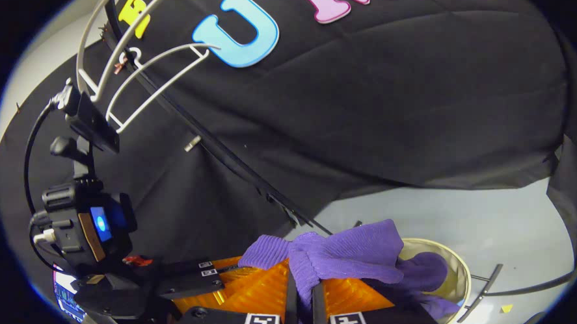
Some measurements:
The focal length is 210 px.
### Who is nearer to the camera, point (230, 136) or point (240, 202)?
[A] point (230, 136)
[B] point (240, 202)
[A]

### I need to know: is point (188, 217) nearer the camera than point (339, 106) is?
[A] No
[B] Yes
[A]

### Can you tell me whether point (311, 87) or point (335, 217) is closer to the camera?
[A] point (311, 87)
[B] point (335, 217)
[A]

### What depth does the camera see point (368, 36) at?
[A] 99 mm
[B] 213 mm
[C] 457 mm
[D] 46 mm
[C]

